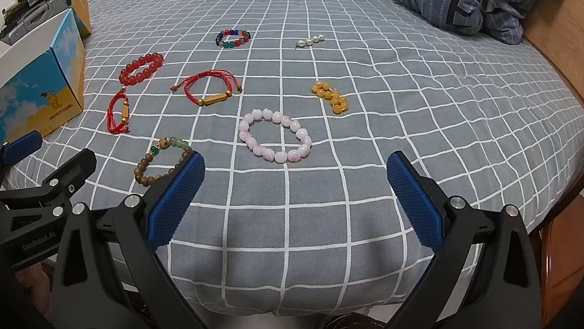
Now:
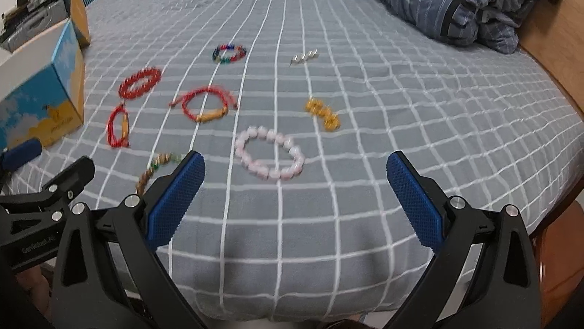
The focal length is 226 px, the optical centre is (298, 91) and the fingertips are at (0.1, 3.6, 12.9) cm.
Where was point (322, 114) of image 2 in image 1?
[329, 97]
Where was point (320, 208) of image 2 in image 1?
[328, 192]
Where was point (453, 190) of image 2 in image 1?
[463, 175]
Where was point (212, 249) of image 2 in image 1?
[214, 238]
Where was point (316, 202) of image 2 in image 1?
[325, 186]
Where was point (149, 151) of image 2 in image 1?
[150, 135]
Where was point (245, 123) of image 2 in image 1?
[249, 105]
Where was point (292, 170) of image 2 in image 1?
[299, 153]
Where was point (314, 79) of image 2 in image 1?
[320, 63]
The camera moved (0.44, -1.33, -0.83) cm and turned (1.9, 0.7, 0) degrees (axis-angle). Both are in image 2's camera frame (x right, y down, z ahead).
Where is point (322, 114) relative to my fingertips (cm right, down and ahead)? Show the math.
Match in image 1: (329, 97)
Lens distortion: small
Without the rotation = (329, 97) rotated by (-1.9, -0.7, 0) degrees = (326, 104)
Disparity in y = 104 - 114 = -10 px
Pixels from centre = 104 - 91 = 13 px
Depth = (focal length · move down - pixels from centre · move ahead) / disparity = (226 · (-1.33) - 13 · (-0.83)) / (-10) = (-300.58 - (-10.79)) / (-10) = -289.79 / (-10) = 29.0 cm
Right of the camera = (x - centre x) · depth / focal length = (322 - 298) · 29.0 / 226 = 3.1 cm
Down from the camera = (y - centre y) · depth / focal length = (114 - 91) · 29.0 / 226 = 3.0 cm
Offset = (right, down, depth) - fingertips = (3.1, 3.0, 29.0) - (0.1, 3.6, 12.9) = (3.0, -0.6, 16.1) cm
Is that point where the fingertips would close? no
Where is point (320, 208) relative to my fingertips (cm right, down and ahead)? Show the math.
Match in image 1: (328, 192)
Lens distortion: too large to triangulate
Depth ≈ 18.4 cm
Right of the camera ≈ 2.0 cm
Down from the camera ≈ 10.5 cm
Offset = (right, down, depth) - fingertips = (2.0, 10.5, 18.4) - (0.1, 3.6, 12.9) = (1.9, 6.9, 5.5) cm
Is that point where the fingertips would close? no
